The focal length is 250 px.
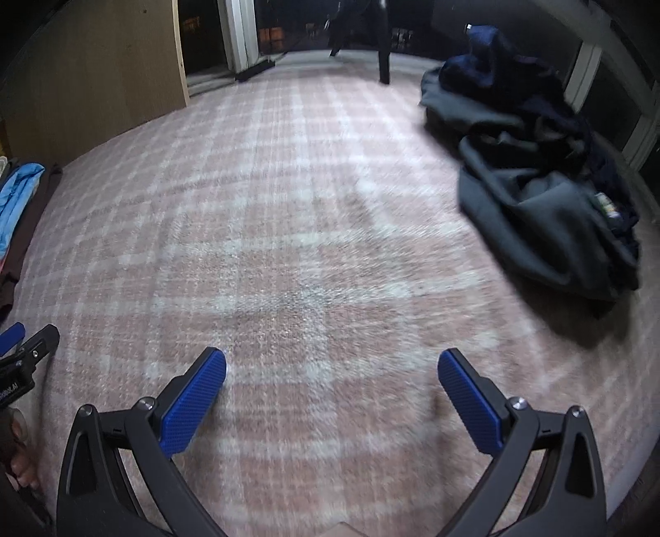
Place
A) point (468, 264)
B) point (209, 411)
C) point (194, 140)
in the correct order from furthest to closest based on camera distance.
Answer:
point (194, 140) > point (468, 264) > point (209, 411)

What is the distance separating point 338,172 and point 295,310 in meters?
0.117

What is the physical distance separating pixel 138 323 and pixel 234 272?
0.076 metres

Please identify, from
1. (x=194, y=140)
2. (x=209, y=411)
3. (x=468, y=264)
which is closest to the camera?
(x=209, y=411)

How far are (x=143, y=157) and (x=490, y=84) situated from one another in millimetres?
386

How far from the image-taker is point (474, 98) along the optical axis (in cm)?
18.0

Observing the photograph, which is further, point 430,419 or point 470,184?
point 470,184

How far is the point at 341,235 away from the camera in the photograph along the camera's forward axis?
0.523ft

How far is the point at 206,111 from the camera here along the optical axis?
26.0 centimetres

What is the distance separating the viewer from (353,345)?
127 mm

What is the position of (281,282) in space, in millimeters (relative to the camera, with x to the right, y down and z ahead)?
(-28, 4, 143)

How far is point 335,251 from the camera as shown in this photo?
0.154 meters

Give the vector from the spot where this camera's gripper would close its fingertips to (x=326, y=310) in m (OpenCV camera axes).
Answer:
(-0.003, -0.017, 0.006)

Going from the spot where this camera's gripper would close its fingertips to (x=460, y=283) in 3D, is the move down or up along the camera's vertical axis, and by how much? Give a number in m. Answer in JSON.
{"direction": "up", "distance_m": 0.031}

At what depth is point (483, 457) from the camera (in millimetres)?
94

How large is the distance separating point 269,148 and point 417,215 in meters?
0.144

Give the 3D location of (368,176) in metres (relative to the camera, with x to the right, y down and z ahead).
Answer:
(0.030, -0.078, 0.188)

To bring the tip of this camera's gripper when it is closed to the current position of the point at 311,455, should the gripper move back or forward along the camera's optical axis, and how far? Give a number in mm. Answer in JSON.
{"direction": "back", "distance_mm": 30}

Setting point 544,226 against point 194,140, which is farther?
point 194,140

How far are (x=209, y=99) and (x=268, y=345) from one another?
0.369 metres

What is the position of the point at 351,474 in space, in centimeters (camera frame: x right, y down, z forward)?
(1.0, 9.6, 9.5)

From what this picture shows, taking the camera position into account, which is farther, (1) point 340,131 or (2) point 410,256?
(1) point 340,131

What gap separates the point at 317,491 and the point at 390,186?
8.04 inches

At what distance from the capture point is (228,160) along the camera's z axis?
0.658 feet

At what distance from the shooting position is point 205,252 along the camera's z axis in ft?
0.501

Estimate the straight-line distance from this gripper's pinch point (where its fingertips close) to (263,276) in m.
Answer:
0.056

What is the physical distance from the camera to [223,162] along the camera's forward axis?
19.9cm
